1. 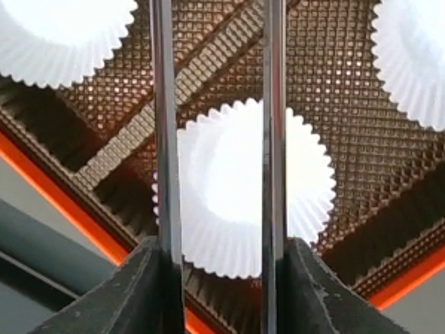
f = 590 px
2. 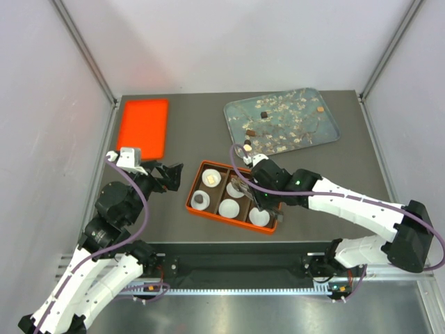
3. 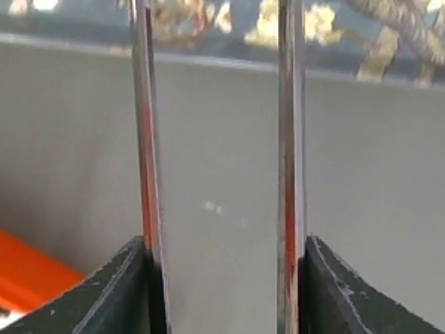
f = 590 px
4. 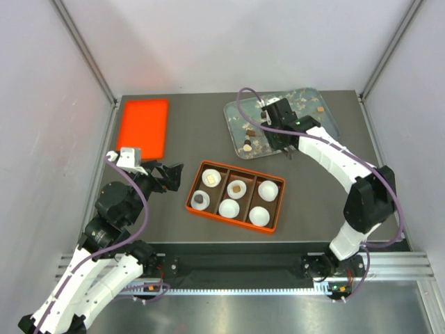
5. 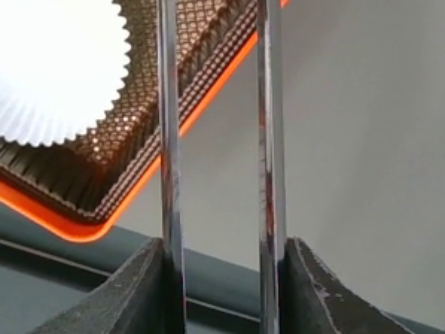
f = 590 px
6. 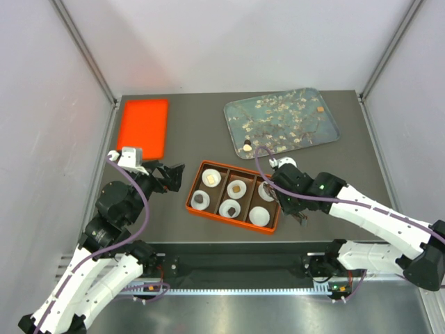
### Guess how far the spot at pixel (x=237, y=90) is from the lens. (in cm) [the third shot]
28.4 centimetres

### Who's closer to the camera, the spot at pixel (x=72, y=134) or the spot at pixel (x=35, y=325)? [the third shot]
the spot at pixel (x=35, y=325)

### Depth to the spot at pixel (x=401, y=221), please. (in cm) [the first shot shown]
23.0 centimetres

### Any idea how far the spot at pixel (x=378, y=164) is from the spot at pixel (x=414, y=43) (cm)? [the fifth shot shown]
5.7 centimetres

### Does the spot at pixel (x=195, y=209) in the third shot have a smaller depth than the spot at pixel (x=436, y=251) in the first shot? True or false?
false

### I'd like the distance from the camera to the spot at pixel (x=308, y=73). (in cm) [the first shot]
23.6 centimetres

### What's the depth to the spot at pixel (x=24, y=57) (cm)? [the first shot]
22.7 centimetres

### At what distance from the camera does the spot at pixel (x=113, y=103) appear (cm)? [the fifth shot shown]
25.1 centimetres

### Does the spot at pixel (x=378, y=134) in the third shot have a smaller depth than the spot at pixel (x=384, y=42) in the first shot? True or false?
false

